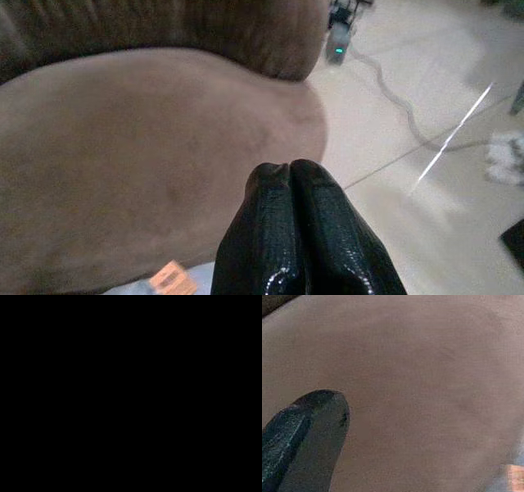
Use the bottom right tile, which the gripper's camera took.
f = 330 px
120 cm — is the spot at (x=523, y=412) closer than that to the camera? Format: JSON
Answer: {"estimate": true}
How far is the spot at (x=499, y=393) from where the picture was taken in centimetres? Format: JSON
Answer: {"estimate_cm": 48.5}
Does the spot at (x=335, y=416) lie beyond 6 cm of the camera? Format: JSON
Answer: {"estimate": true}
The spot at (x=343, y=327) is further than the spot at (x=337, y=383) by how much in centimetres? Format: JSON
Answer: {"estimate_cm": 8.8}
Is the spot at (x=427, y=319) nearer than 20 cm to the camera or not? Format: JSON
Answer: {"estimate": false}
